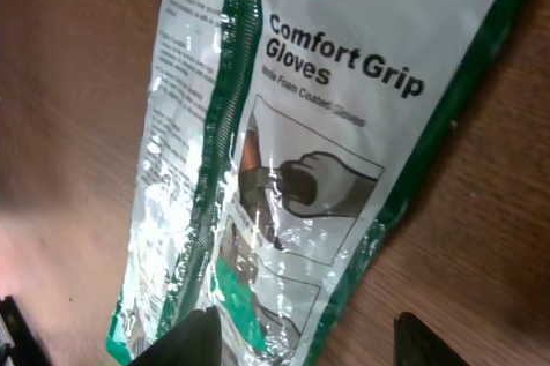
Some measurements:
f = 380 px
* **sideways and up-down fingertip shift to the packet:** 5 millimetres to the right and 56 millimetres up
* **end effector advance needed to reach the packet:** 40 millimetres
